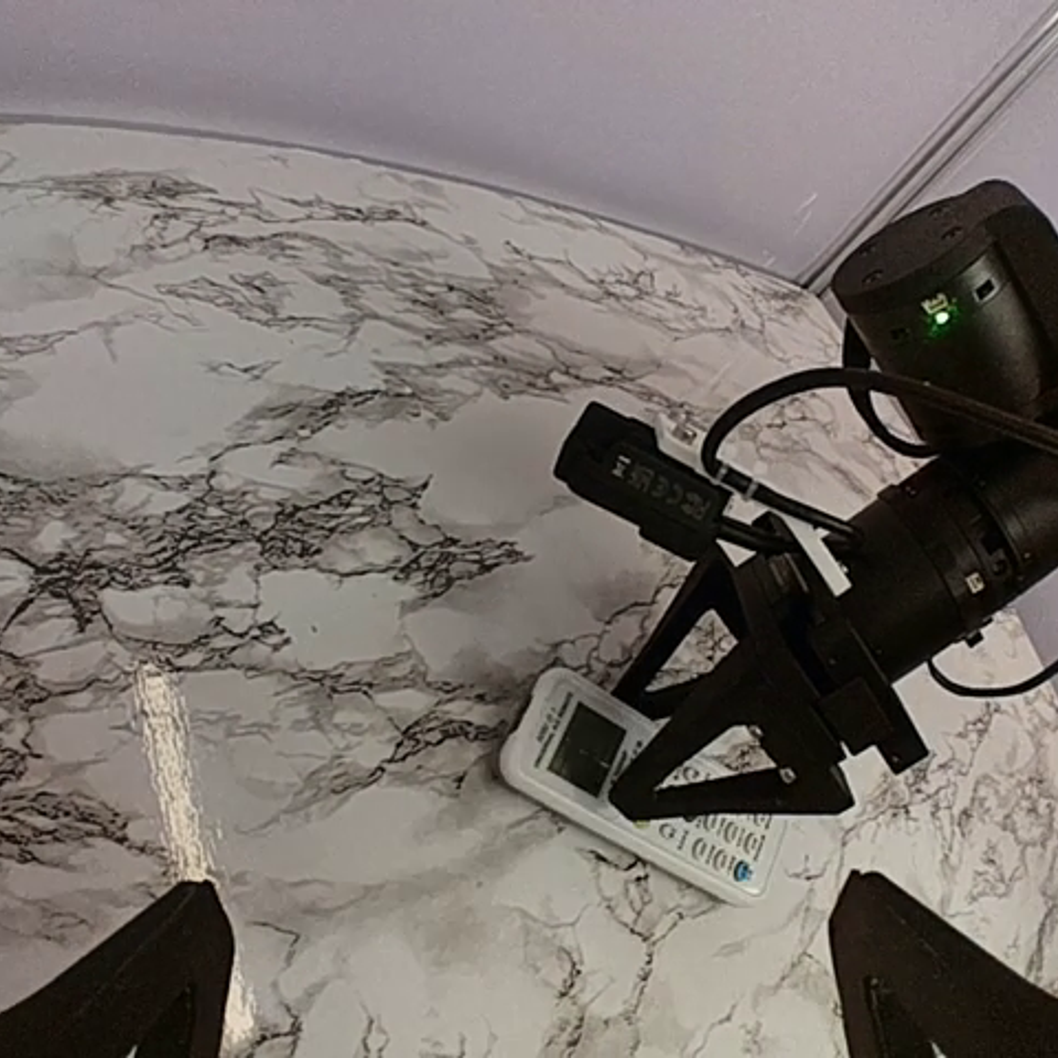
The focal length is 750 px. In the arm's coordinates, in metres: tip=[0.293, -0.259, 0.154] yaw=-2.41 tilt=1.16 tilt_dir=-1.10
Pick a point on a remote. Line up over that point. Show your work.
Remote: at (576, 739)
Going straight down, the gripper lands at: (292, 980)
Error right in the picture ≈ 0.090 m
Error up in the picture ≈ 0.095 m
Picture right, in the arm's axes = (cos(yaw), sin(yaw)) = (cos(-2.41), sin(-2.41)) = (-0.744, -0.668)
Picture up, in the arm's axes = (-sin(yaw), cos(yaw)) = (0.668, -0.744)
Move = error right * picture right + error up * picture up = 0.090 * (-0.744, -0.668) + 0.095 * (0.668, -0.744) = (-0.003, -0.131) m
Goal = tip + move = (0.293, -0.259) + (-0.003, -0.131) = (0.290, -0.390) m
Distance to move = sqrt((-0.003)^2 + (-0.131)^2) = 0.131 m
Lined up before the move (within 0.02 m)? 0.131 >= 0.02, so no
